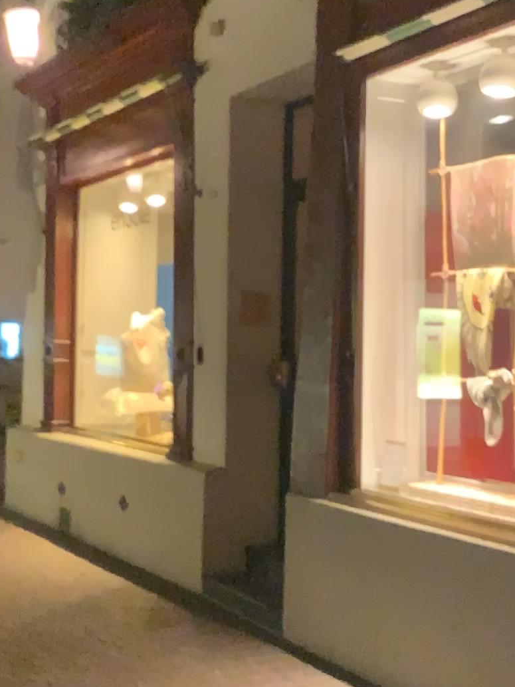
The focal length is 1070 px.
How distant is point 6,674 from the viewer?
459cm

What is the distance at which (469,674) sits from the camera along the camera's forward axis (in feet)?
13.6

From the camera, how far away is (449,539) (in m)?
4.25

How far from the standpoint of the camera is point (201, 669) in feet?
15.4

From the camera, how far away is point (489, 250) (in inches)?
185

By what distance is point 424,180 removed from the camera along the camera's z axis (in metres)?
5.01

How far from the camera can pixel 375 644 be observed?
15.2 ft

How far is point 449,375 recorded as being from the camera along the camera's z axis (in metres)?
4.95
